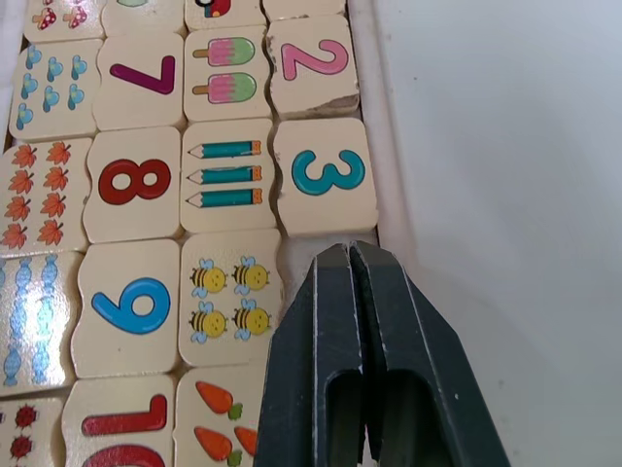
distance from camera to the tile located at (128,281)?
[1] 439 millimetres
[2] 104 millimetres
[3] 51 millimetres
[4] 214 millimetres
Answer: [2]
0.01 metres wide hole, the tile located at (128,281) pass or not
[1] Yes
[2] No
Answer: [2]
